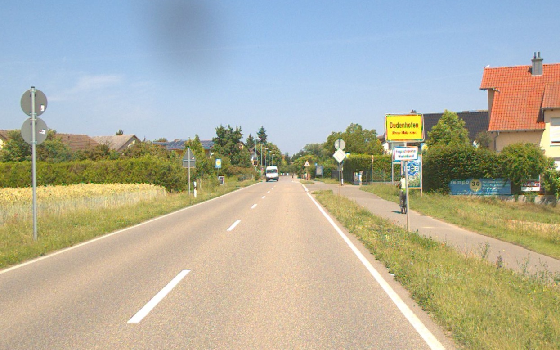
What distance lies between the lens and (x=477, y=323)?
7065 mm

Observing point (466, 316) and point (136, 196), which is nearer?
point (466, 316)

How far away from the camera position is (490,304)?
7551 millimetres

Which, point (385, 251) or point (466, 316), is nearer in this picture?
point (466, 316)

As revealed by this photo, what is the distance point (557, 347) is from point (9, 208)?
1740 cm

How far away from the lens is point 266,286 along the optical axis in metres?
10.0

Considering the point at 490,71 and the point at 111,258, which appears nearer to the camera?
the point at 111,258

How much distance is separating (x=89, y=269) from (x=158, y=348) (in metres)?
6.32

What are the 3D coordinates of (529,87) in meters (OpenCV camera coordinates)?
(19.95, -6.67, 57.19)

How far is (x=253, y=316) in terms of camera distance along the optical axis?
25.9 ft

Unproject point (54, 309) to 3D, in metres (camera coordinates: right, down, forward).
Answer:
(-2.61, 1.49, 8.60)

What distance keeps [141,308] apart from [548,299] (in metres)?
4.70

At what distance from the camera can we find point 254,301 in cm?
886

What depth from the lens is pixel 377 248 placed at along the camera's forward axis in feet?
46.6

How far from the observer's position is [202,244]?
633 inches

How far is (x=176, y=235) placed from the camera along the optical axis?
1882 centimetres

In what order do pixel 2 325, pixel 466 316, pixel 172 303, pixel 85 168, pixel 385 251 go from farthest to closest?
1. pixel 85 168
2. pixel 385 251
3. pixel 172 303
4. pixel 2 325
5. pixel 466 316

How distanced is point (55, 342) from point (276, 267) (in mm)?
5503

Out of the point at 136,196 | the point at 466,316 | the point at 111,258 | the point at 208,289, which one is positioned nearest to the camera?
the point at 466,316

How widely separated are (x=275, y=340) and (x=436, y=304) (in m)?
2.40

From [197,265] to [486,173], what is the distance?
36289mm

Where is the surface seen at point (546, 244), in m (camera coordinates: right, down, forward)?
(7.09, 1.77, 19.01)

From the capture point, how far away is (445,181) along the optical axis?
4682 centimetres
